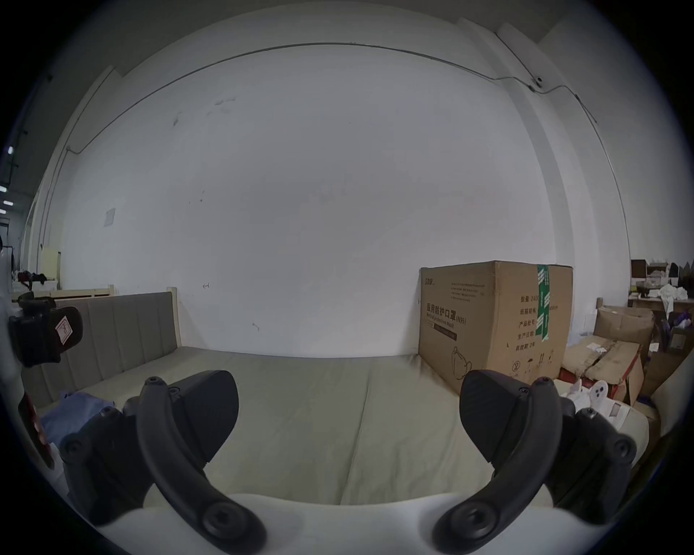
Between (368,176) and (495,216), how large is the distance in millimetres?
918

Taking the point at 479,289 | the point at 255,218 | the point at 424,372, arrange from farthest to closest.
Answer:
the point at 255,218, the point at 424,372, the point at 479,289

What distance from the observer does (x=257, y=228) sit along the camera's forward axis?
107.6cm

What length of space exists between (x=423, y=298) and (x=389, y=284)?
0.206 meters

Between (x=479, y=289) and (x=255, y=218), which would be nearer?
(x=479, y=289)

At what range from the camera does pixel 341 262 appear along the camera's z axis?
1.103 meters

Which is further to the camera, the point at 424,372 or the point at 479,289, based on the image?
the point at 424,372

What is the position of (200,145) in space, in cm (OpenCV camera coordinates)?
(-106.8, -96.9, 104.2)

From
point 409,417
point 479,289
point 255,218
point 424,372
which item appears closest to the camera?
point 409,417

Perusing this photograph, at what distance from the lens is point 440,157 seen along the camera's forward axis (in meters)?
1.122

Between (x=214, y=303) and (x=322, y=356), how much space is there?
28.13 inches

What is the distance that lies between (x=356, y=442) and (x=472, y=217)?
4.411 feet

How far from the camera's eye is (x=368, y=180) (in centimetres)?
110.8

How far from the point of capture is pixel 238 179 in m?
1.065

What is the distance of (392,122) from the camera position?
3.647 feet

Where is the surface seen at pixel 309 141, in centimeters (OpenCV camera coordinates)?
(-23.2, -84.9, 108.9)

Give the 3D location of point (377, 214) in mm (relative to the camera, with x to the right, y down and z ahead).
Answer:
(171, -354, 1112)

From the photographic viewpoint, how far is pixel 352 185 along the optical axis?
1.104 meters

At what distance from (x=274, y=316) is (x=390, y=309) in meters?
0.651

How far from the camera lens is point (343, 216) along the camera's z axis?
1.103m

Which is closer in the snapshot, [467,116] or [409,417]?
[409,417]

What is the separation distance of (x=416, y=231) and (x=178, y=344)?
1663 mm

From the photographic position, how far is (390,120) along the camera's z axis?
3.645 feet
